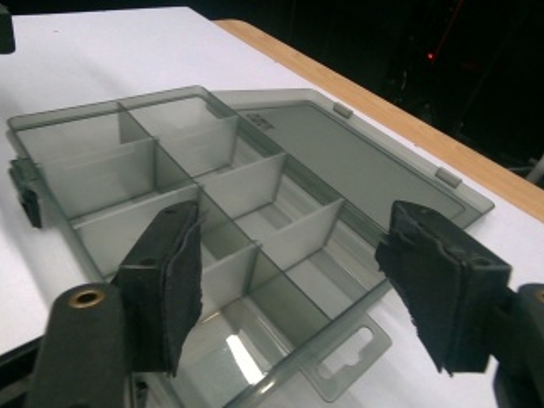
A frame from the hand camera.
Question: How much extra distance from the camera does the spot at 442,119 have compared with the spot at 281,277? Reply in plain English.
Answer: Just about 1459 mm.

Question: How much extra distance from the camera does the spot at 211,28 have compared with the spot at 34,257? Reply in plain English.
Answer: Just about 311 mm.

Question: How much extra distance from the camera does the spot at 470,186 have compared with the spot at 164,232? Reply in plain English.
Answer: Just about 240 mm.

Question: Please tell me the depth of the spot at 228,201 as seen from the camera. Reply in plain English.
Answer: The depth is 219 mm.

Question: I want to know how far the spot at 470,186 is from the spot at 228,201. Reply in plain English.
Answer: About 218 mm.

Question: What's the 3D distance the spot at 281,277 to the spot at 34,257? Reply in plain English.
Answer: Just about 131 mm.

